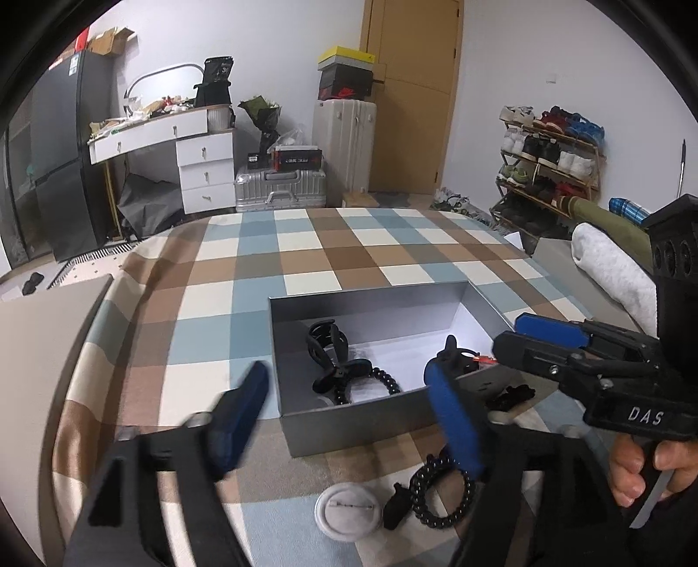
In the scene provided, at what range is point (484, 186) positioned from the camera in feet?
5.82

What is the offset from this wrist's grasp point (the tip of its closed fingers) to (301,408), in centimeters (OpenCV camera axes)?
(-3.5, 4.7, 5.5)

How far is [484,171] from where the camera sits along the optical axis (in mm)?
1735

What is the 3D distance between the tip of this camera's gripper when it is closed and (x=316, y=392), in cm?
7.4

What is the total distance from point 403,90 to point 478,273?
205.9 centimetres

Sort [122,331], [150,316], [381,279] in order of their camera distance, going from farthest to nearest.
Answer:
[381,279]
[150,316]
[122,331]

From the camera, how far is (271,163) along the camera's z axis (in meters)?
1.28

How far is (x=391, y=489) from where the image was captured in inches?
5.69

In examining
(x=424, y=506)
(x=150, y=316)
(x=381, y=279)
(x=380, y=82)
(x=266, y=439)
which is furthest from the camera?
(x=380, y=82)

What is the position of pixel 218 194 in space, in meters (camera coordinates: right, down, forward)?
(-0.772, -0.613, 1.369)

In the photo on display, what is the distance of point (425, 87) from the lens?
1.65m

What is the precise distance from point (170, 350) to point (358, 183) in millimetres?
1563

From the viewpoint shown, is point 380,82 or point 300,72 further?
point 380,82

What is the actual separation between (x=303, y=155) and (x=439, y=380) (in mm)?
1357

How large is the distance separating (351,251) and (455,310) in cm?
19.1

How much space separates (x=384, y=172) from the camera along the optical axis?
2061 mm

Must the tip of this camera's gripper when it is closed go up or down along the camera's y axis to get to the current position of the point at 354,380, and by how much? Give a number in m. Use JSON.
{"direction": "down", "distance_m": 0.033}

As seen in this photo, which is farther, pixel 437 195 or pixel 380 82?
pixel 437 195

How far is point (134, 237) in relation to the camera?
1.29 metres

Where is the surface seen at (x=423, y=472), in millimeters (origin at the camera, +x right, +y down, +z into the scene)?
(47, 109, 137)

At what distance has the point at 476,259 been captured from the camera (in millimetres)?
425

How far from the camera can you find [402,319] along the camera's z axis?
0.24 metres

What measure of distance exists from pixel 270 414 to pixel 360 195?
1.51m

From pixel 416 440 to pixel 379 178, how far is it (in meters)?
2.21

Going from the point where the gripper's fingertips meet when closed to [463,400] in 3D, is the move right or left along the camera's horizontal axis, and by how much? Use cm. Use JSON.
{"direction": "right", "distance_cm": 4.0}

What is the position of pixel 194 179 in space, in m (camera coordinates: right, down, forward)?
(-0.894, -0.688, 1.261)

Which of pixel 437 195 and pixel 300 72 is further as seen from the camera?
pixel 437 195
